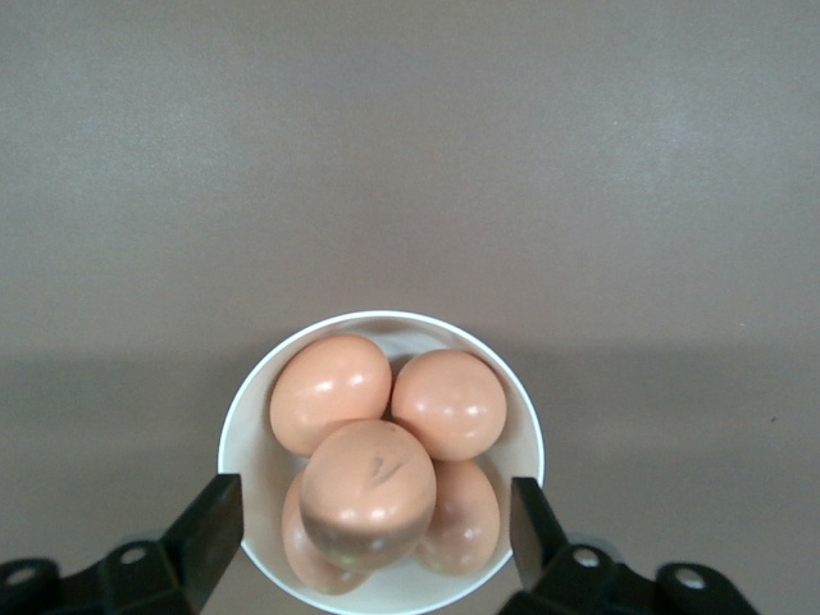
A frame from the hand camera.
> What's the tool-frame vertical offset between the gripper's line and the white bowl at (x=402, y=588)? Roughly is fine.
Down 2 inches.
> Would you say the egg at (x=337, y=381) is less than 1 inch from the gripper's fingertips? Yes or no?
No.
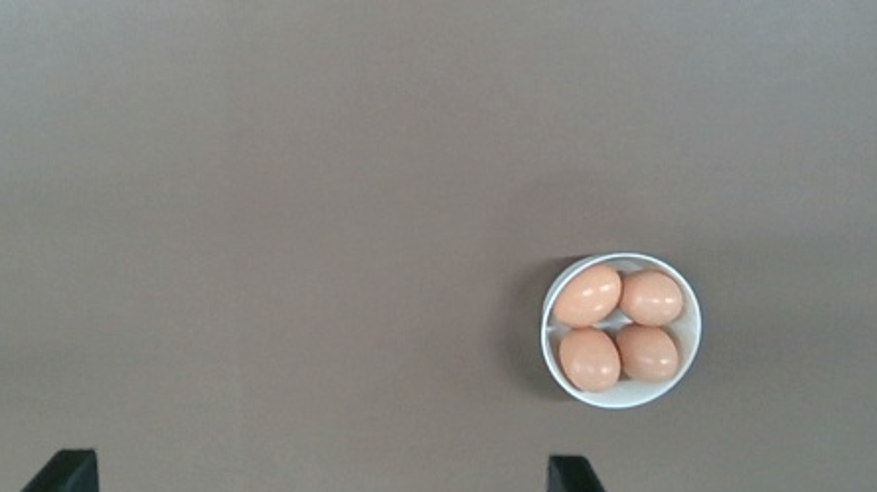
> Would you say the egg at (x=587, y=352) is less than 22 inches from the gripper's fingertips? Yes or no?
Yes.
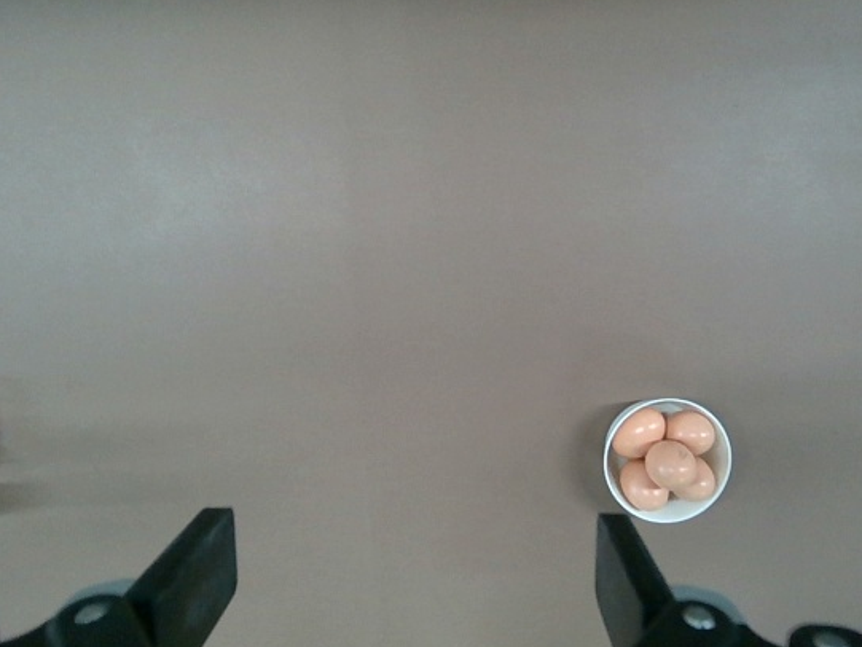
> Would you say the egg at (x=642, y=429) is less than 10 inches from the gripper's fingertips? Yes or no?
No.
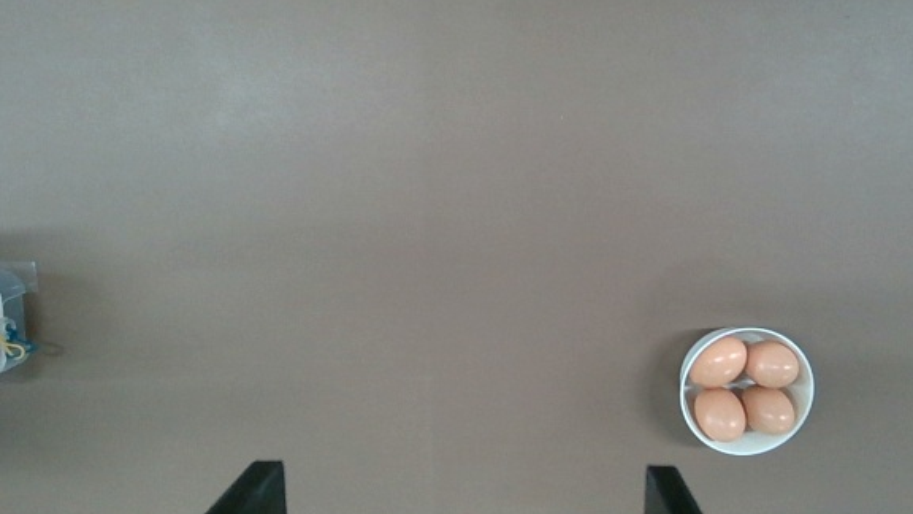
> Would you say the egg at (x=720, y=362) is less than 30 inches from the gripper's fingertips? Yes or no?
Yes.
